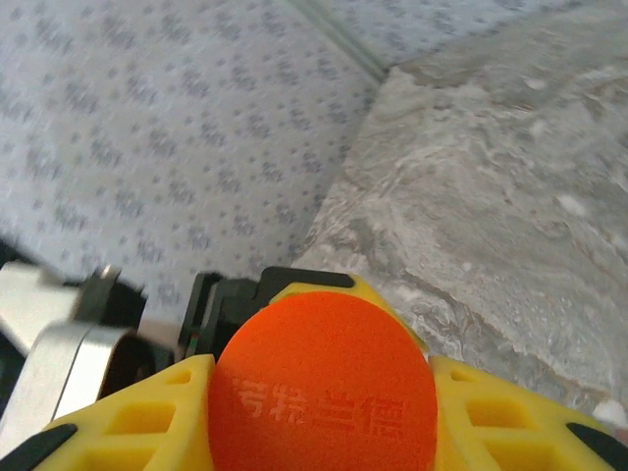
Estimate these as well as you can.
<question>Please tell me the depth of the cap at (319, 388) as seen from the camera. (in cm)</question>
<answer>approx. 7.4 centimeters</answer>
